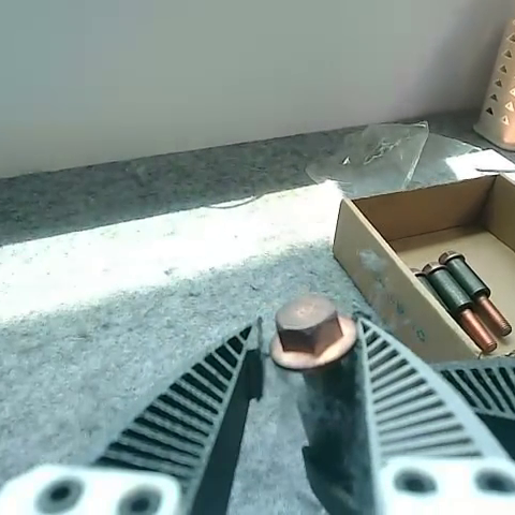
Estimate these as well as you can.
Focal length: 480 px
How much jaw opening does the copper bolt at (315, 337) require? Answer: approximately 1.8 cm
